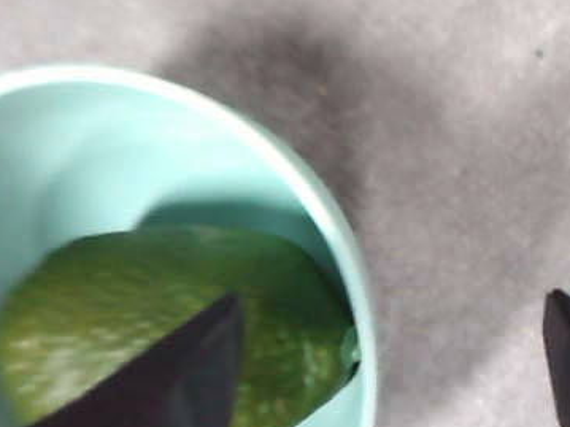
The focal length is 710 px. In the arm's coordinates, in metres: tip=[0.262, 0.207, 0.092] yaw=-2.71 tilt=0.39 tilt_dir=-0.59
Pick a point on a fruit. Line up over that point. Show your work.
Fruit: pixel (111, 292)
Spot straight below the gripper: (446, 247)
Error right in the image ≈ -0.067 m
Error up in the image ≈ -0.005 m
Image right, in the arm's axes = (cos(yaw), sin(yaw)) = (cos(-2.71), sin(-2.71)) = (-0.908, -0.418)
Image up, in the arm's axes = (-sin(yaw), cos(yaw)) = (0.418, -0.908)
Move = error right × image right + error up × image up = -0.067 × (-0.908, -0.418) + (-0.005) × (0.418, -0.908) = (0.059, 0.033) m
Target = tip + move = (0.262, 0.207) + (0.059, 0.033) = (0.321, 0.240) m
Length of the move = √(0.059² + 0.033²) = 0.068 m
Lined up before moving (within 0.02 m)? 0.068 ≥ 0.02, so no
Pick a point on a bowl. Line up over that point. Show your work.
Bowl: pixel (40, 157)
Spot straight below the gripper: (446, 247)
Error right in the image ≈ -0.099 m
Error up in the image ≈ 0.022 m
Image right, in the arm's axes = (cos(yaw), sin(yaw)) = (cos(-2.71), sin(-2.71)) = (-0.908, -0.418)
Image up, in the arm's axes = (-sin(yaw), cos(yaw)) = (0.418, -0.908)
Move = error right × image right + error up × image up = -0.099 × (-0.908, -0.418) + 0.022 × (0.418, -0.908) = (0.099, 0.021) m
Target = tip + move = (0.262, 0.207) + (0.099, 0.021) = (0.361, 0.228) m
Length of the move = √(0.099² + 0.021²) = 0.101 m
Lined up before moving (within 0.02 m)? 0.101 ≥ 0.02, so no
